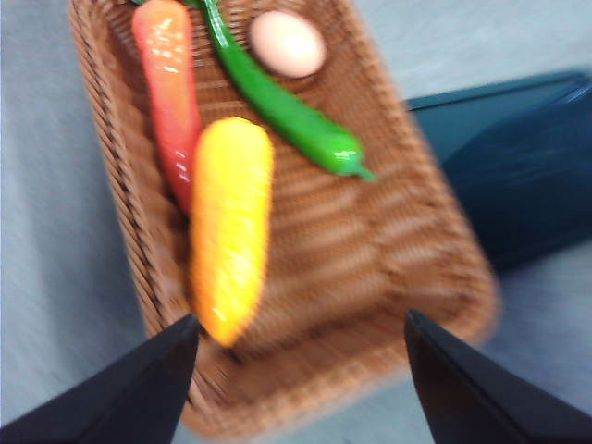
**In this gripper-camera shot, is the wicker basket at [363, 252] positioned more than 10 centimetres from the fingertips, measured point to point? True or false?**
True

**The orange-red tapered carrot at [161, 23] left or right of gripper?**
Left

**What horizontal direction, left or right, takes the yellow-orange corn at [233, 166] to the wicker basket at [363, 252] in this picture?**
Right

**In this photo, which way must the yellow-orange corn at [233, 166] travel vertically to reach the wicker basket at [363, 252]: up or down?**
Down

**To land on the wicker basket at [363, 252], should the orange-red tapered carrot at [161, 23] move up or down on screen?**
Down

